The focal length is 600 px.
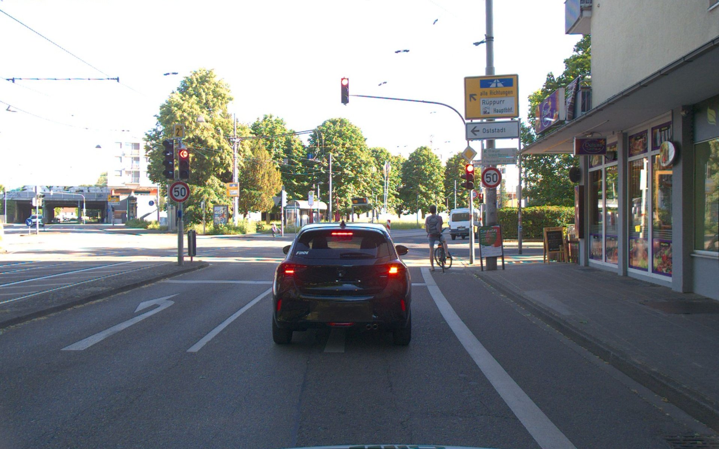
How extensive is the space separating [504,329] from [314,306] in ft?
9.58

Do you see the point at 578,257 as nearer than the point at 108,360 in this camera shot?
No

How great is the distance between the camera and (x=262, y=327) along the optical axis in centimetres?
843

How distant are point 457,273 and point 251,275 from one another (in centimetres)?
566

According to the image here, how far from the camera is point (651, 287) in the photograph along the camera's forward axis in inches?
453

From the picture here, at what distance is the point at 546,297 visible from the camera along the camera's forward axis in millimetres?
10656

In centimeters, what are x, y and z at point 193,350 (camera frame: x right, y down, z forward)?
(-198, 142, 697)

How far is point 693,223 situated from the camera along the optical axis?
34.9 feet

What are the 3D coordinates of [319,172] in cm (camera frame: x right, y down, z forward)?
(-560, -568, 7489)

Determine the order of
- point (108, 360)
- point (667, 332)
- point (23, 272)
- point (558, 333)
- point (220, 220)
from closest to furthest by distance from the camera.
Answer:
point (108, 360) < point (667, 332) < point (558, 333) < point (23, 272) < point (220, 220)

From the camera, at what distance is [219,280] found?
14458 millimetres

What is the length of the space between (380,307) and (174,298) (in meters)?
5.92

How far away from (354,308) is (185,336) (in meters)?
2.36

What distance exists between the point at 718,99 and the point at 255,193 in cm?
5514

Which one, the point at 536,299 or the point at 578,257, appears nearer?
the point at 536,299

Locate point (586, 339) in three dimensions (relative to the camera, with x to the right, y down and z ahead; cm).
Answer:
(276, 141, 755)

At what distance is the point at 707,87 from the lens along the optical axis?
921cm

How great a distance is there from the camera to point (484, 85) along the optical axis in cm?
1753

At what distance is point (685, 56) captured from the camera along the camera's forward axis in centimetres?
742

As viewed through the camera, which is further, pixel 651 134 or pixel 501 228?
pixel 501 228

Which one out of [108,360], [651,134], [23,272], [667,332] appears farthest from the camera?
[23,272]

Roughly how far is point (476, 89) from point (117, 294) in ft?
36.4

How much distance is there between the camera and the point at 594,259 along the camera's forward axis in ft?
53.7
